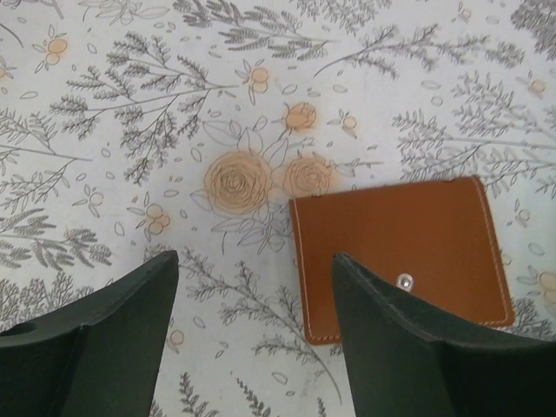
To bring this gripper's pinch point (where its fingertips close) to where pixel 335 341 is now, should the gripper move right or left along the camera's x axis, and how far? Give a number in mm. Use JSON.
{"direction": "right", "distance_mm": 39}

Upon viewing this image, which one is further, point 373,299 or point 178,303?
point 178,303

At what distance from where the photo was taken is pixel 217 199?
0.22 m

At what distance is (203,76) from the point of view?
0.779 ft

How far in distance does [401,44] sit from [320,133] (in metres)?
0.08

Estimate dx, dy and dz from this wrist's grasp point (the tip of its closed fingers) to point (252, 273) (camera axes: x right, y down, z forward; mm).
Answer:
(-5, 16, 59)

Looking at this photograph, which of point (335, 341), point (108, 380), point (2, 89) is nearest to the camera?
point (108, 380)

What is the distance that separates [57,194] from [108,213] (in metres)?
0.04

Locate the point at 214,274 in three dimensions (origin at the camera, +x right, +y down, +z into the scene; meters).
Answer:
(-0.036, 0.037, 0.207)

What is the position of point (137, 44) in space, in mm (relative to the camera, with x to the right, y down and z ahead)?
(-93, -109, 244)

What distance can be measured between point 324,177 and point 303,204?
24 mm

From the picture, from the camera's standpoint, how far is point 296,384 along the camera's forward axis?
19.3 centimetres

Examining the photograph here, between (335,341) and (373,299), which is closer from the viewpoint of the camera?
(373,299)

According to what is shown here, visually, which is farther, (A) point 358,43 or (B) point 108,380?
(A) point 358,43

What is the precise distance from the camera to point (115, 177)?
0.22 m

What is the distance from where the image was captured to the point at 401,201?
208mm

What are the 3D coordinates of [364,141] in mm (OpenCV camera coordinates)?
(51, -40, 226)

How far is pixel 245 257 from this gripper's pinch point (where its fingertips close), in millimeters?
62

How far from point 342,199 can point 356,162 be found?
0.092ft

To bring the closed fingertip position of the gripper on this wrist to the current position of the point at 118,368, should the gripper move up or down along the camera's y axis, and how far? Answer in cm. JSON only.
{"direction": "down", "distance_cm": 1.7}

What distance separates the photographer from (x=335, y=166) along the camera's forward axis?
22.2 cm

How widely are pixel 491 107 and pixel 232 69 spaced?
0.16 m

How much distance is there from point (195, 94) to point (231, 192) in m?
0.07

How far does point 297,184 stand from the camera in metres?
0.22

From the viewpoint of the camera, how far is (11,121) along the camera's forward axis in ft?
0.76

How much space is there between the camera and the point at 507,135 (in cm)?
22.6

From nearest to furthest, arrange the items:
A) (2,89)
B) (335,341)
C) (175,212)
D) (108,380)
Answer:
(108,380)
(335,341)
(175,212)
(2,89)
